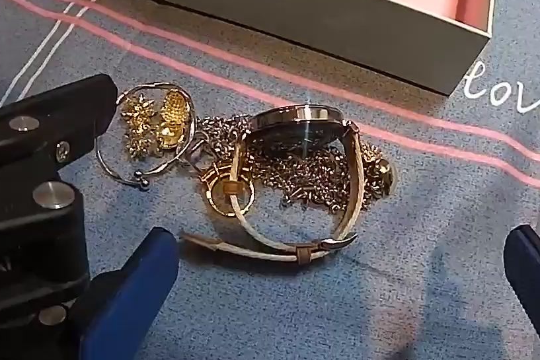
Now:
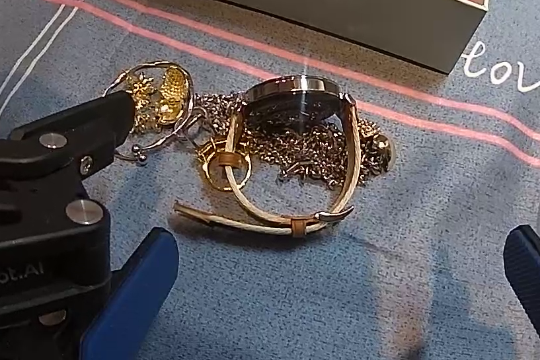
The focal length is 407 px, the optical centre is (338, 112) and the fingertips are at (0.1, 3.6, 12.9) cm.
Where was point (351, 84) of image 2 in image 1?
[353, 106]
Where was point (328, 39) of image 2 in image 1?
[329, 60]
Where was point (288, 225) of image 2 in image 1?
[293, 253]
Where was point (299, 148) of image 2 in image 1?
[302, 173]
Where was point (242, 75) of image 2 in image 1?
[243, 98]
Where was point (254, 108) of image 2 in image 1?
[258, 136]
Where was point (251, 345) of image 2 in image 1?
out of view
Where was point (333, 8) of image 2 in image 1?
[334, 31]
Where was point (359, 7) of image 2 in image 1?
[360, 30]
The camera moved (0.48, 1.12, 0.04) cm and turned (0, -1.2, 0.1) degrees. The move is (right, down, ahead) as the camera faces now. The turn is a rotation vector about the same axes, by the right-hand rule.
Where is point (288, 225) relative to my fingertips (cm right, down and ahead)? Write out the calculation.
In image 1: (293, 253)
Lens distortion: too large to triangulate
Depth: about 14.5 cm
Right of the camera: about -1.9 cm
Down from the camera: about 4.2 cm
Offset = (right, down, depth) - fingertips = (-1.9, 4.2, 14.5) - (0.1, 3.6, 12.9) = (-2.0, 0.6, 1.6) cm
Between the fingers? maybe
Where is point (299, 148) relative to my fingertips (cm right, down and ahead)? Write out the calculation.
In image 1: (302, 173)
Lens distortion: small
Corrected for the turn = (302, 173) rotated by (0, 1.2, -0.1) degrees = (311, 173)
Parallax in y = 173 - 148 = 25 px
Pixels from centre = 173 - 112 = 61 px
Depth = (focal length * move down - pixels from centre * move ahead) / parallax = (407 * 1.12 - 61 * 0.04) / 25 = (455.84 - 2.44) / 25 = 453.4 / 25 = 18.1 cm
Right of the camera = (x - centre x) * depth / focal length = (299 - 338) * 18.1 / 407 = -1.7 cm
Down from the camera = (y - centre y) * depth / focal length = (148 - 112) * 18.1 / 407 = 1.6 cm
Offset = (right, down, depth) - fingertips = (-1.7, 1.6, 18.1) - (0.1, 3.6, 12.9) = (-1.8, -2.0, 5.2) cm
Between the fingers? no
